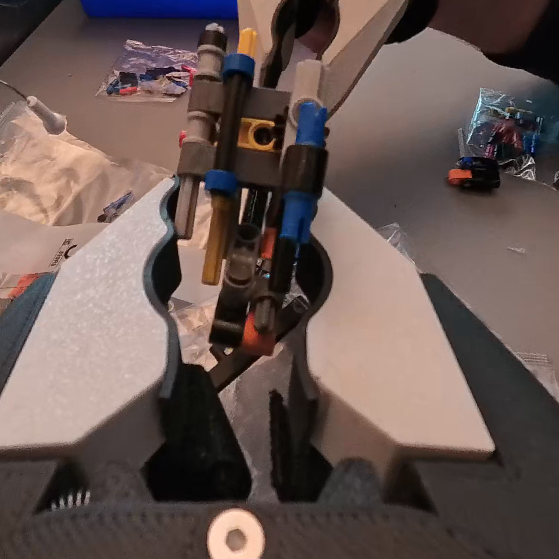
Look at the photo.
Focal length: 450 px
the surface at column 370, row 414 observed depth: 70 millimetres.
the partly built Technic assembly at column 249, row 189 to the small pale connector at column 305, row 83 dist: 27 millimetres.
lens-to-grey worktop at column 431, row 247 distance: 298 millimetres.
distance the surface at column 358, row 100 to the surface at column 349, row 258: 321 millimetres.
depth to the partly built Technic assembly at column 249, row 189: 107 millimetres.
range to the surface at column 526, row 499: 63 millimetres.
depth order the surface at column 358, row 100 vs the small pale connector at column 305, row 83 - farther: The surface at column 358, row 100.
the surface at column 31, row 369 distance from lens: 72 millimetres.
